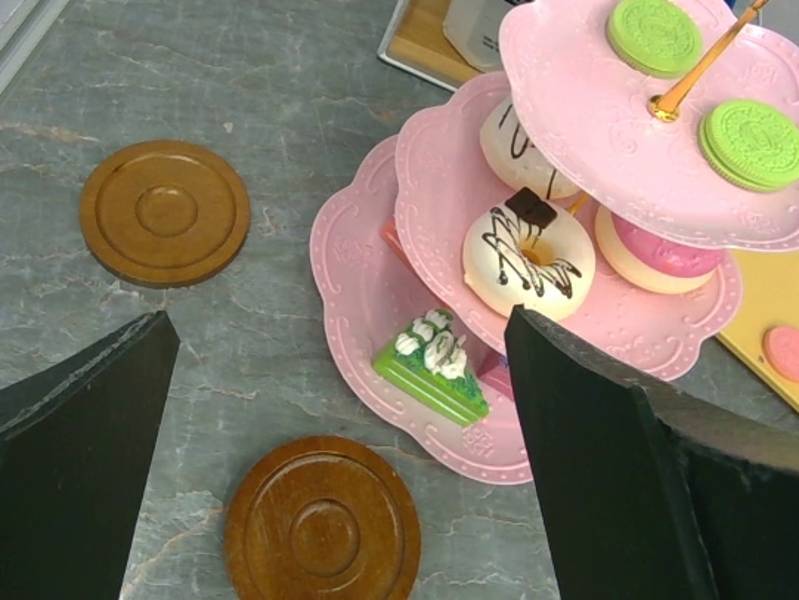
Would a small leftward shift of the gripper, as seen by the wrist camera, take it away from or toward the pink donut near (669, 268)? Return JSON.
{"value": "away from"}
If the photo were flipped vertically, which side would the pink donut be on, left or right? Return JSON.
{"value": "right"}
